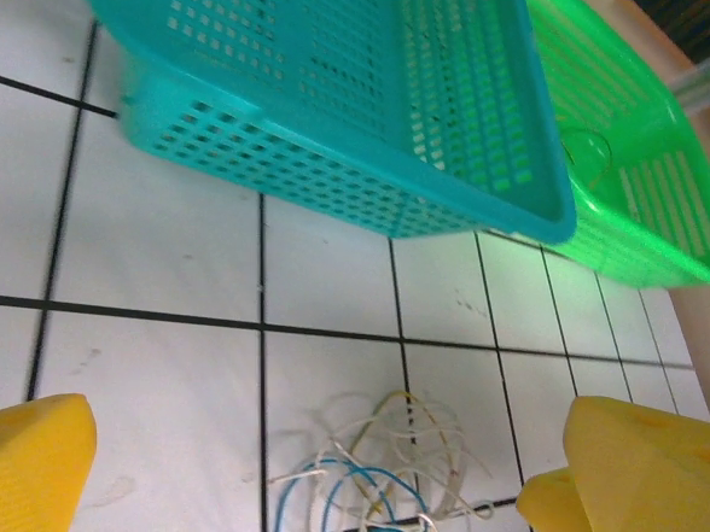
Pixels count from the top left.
Question: fingertips to the teal basket at (365,88), forward component along the approach axis only?
A: 0.216 m
B: 0.310 m
Answer: B

Question: For alignment with the teal basket at (365,88), how should the TCP move across and up or down in its own frame?
A: left 0.030 m and up 0.018 m
B: right 0.030 m and up 0.018 m
Answer: B

